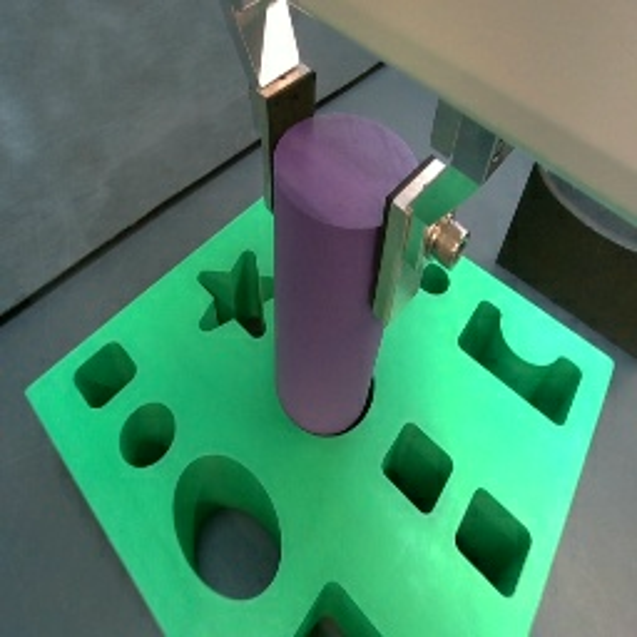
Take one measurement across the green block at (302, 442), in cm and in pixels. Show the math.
True span ≈ 26.4 cm
Edge pixels: (46, 373), (565, 513)
Span in the image = √((565 − 46)² + (513 − 373)²) = 538 px
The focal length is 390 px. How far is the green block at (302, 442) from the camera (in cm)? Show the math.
Depth = focal length × true span / span in the image = 390 × 26.4 / 538 = 19.1 cm
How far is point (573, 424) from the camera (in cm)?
20.1
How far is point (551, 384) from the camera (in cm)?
23.6
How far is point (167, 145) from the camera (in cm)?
35.3
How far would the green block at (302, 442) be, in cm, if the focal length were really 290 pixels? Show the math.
Depth = focal length × true span / span in the image = 290 × 26.4 / 538 = 14.2 cm
